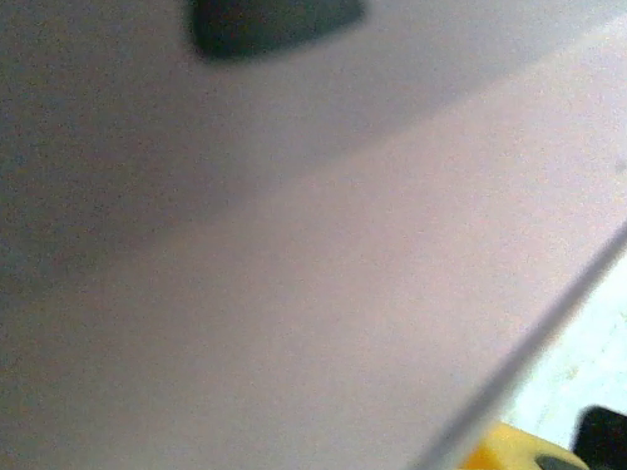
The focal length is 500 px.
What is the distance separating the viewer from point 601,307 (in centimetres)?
29.2

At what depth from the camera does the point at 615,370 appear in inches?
12.79

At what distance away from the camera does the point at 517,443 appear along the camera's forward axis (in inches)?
2.71

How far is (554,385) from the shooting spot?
0.260m

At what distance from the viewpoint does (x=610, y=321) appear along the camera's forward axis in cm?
30.6
